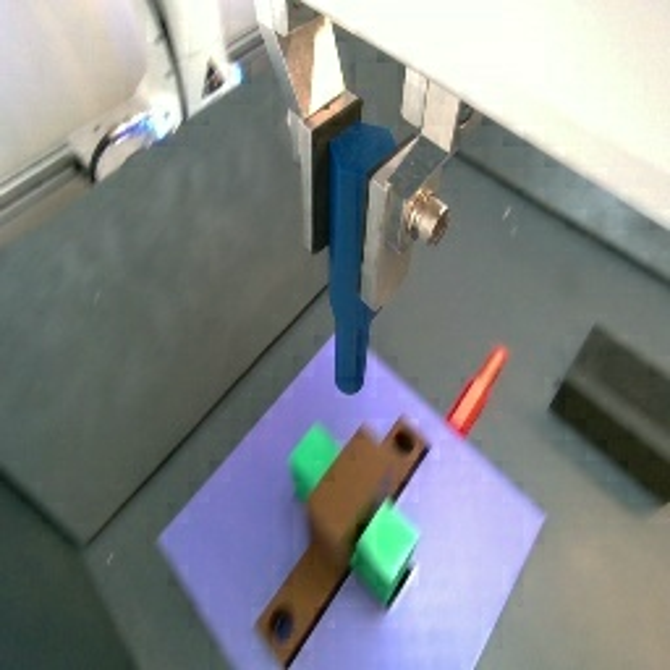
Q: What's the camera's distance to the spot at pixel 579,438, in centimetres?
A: Approximately 42.9 centimetres.
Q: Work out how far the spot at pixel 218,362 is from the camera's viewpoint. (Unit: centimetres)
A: Approximately 45.6 centimetres.
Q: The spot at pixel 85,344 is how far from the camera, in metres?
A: Approximately 0.386 metres.
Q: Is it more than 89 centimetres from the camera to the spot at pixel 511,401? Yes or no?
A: No.
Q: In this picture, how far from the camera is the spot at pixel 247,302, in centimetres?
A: Approximately 47.3 centimetres.
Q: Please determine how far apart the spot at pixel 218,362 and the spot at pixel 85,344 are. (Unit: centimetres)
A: Approximately 13.0 centimetres.
